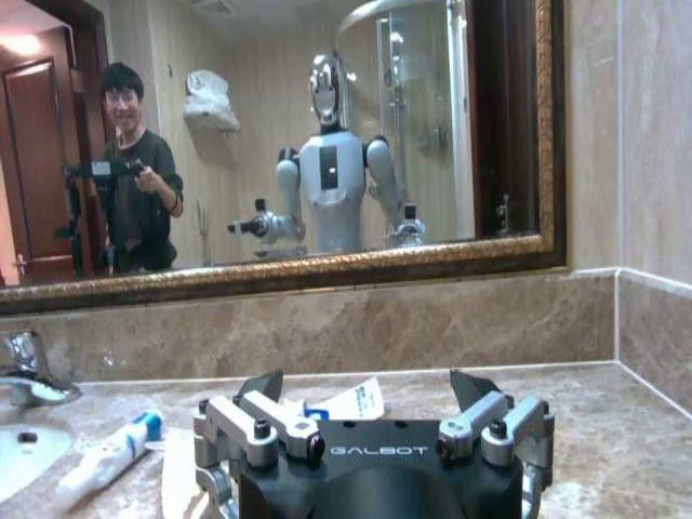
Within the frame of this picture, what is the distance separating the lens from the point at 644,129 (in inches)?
20.75

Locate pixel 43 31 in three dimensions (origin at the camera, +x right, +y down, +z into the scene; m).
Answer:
(-1.853, -1.072, 2.134)

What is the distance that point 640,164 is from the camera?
54.0 centimetres

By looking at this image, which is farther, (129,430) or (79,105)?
(79,105)

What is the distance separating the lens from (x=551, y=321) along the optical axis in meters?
0.62

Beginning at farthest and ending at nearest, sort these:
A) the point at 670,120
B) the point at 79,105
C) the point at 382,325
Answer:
the point at 79,105, the point at 382,325, the point at 670,120

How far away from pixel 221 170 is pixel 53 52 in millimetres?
1172

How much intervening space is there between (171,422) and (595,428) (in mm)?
631

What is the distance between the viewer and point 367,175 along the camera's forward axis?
1585mm

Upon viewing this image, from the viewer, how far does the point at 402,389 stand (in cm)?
60.6

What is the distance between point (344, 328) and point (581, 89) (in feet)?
1.70

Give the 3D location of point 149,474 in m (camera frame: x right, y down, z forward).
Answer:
(-0.264, 0.206, 0.465)

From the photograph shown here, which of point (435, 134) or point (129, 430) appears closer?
point (129, 430)

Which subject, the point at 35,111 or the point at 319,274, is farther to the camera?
the point at 35,111

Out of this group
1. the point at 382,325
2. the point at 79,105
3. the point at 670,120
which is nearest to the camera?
the point at 670,120

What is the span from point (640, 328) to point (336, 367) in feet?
1.65

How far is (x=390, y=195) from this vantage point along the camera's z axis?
1514mm

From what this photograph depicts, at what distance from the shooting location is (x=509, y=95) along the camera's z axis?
4.955 ft

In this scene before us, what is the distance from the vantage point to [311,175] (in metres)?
1.51

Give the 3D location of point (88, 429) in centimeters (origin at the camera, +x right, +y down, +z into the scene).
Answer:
(-44.8, 20.9, 60.2)

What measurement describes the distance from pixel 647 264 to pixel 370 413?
0.46 metres

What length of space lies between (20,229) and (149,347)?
2.22 m

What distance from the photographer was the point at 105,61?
7.052ft
